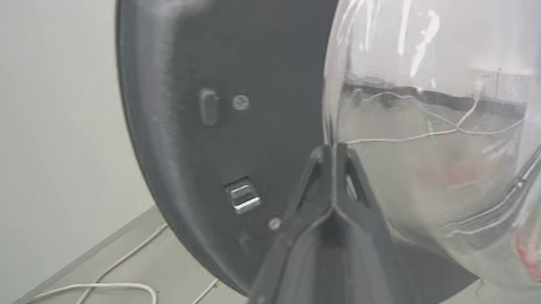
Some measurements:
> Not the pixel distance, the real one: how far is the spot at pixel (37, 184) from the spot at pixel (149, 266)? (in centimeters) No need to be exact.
About 29cm, straight-line.
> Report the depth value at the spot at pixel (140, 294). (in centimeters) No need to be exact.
That's 83cm.
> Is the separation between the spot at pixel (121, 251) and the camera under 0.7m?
No
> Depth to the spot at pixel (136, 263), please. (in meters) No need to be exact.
It's roughly 0.92m from the lens.
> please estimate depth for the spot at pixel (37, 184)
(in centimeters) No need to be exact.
84cm from the camera.
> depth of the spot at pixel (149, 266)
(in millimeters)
900mm from the camera.
